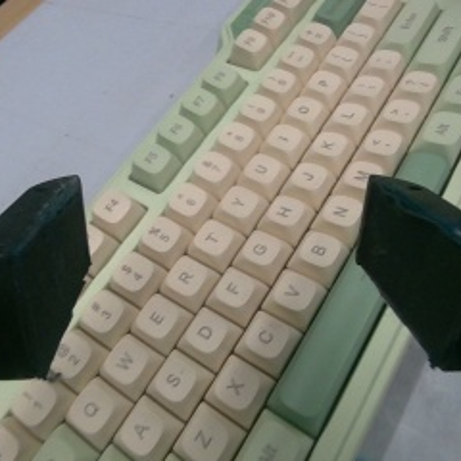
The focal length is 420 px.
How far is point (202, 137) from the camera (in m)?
0.197
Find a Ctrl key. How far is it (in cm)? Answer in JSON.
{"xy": [277, 440], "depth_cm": 12.5}
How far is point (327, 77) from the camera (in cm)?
19.7
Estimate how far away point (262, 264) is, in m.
0.155
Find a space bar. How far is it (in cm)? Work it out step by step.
Position in the image: (315, 373)
Opposite edges: (307, 333), (355, 357)
Span in the image = √((355 − 307)² + (357 − 333)²) = 54 px
Physical span ≈ 1.7 cm
Depth = focal length × physical span ÷ span in the image = 420 × 1.7 ÷ 54 = 13.2 cm
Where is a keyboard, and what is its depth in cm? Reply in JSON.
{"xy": [227, 354], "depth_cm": 14.6}
